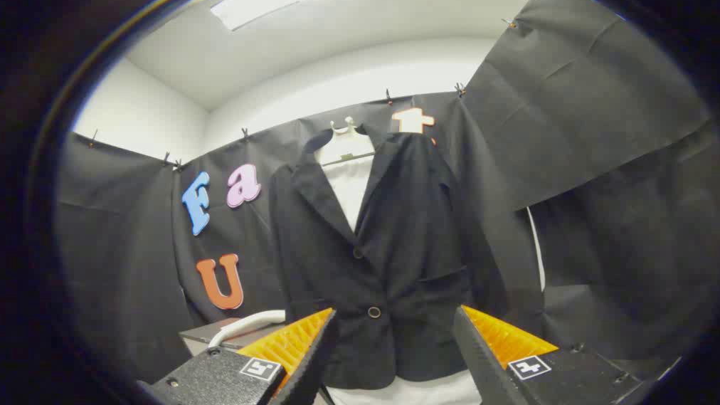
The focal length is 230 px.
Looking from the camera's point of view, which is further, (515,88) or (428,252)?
(515,88)

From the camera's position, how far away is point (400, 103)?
1.036 meters

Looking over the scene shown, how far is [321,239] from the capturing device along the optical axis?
0.416m

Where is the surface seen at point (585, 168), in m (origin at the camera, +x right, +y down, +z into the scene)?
(0.594, -0.128, 0.380)

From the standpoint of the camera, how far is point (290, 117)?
1140 mm

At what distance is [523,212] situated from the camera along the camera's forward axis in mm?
735

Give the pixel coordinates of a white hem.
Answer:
(408,398)

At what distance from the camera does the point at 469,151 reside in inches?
34.31

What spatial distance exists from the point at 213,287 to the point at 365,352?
37.29 inches

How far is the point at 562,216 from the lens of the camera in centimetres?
56.9

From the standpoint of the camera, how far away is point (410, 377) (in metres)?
0.281

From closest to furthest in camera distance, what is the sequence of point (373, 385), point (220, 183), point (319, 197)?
point (373, 385) → point (319, 197) → point (220, 183)

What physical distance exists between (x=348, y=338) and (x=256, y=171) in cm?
97.3

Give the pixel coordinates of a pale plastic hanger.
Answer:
(344,138)

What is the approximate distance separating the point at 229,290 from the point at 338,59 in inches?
63.57

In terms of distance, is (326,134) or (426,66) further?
(426,66)

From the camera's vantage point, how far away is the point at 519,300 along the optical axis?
683mm

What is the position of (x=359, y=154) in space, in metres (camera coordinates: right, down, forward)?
(-0.003, -0.122, 0.502)

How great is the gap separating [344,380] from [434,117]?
1134 mm
